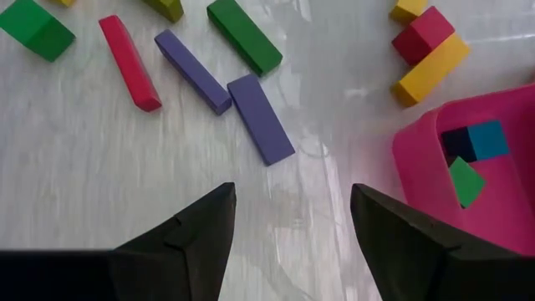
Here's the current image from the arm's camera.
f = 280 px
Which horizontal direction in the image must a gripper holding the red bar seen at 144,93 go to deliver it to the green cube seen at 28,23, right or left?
Left
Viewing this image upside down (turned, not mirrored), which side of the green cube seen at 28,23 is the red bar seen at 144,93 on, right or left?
Left
